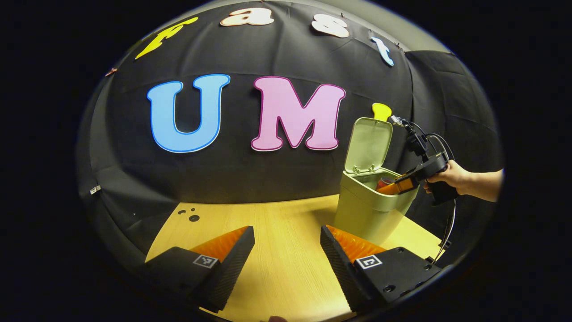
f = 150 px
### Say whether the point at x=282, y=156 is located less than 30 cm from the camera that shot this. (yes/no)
No.

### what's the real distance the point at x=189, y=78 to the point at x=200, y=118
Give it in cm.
17.3 cm.

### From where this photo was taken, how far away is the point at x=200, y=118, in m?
0.376 m.

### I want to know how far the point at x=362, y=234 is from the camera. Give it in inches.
12.0 in.

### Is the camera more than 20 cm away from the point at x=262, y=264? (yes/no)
Yes.

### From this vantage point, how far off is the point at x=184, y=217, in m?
0.480 m.

